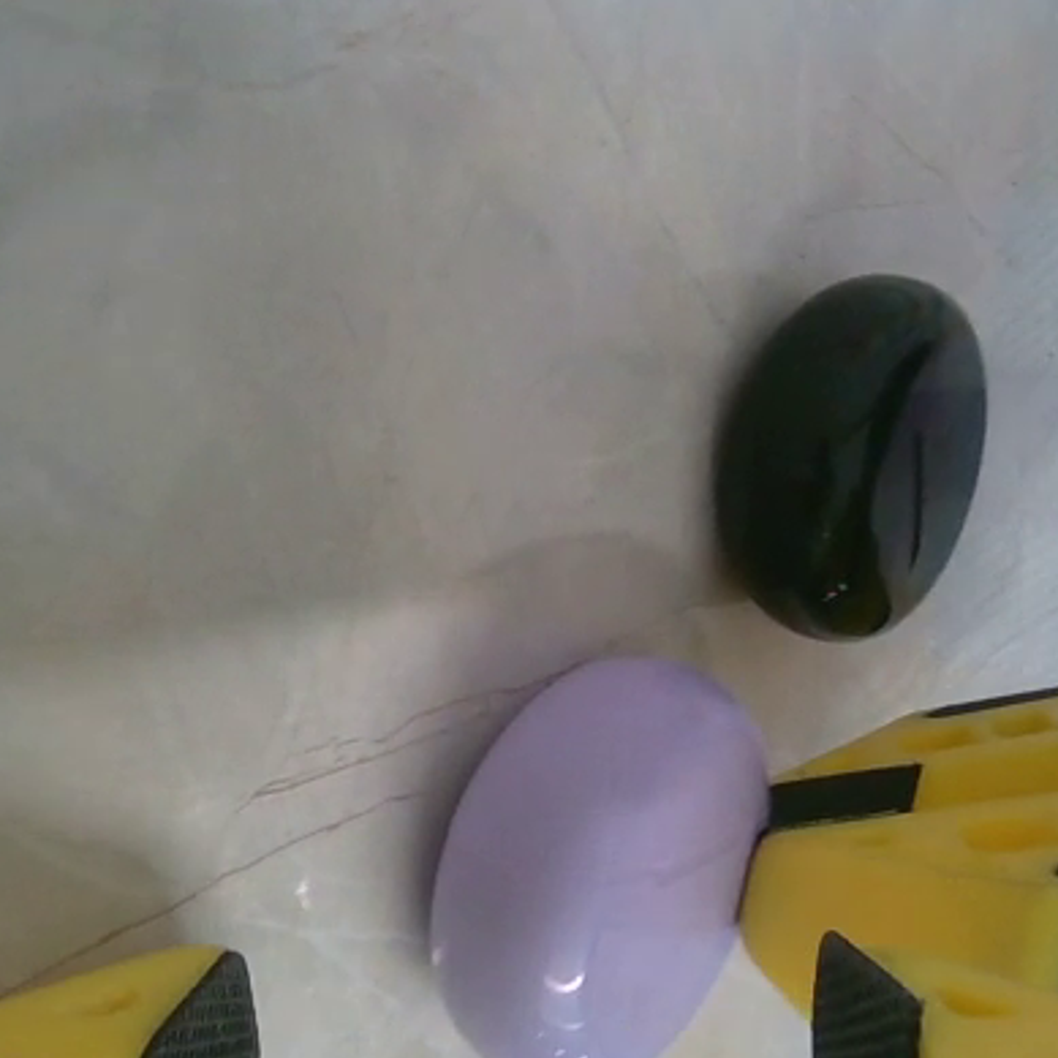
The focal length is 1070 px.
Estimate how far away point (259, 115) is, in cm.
8.2
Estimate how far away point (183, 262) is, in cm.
8.0
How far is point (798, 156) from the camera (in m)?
0.137
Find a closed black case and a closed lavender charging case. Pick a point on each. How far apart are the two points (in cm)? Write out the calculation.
Closed black case: pixel (852, 455), depth ≈ 12.9 cm
Closed lavender charging case: pixel (594, 866), depth ≈ 10.8 cm
Offset in the image plane ≈ 5.5 cm
Depth offset = 12.9 - 10.8 = 2.1 cm
Total distance = √(offset in the image plane² + depth offset²) = √(5.5² + 2.1²) = 5.9 cm
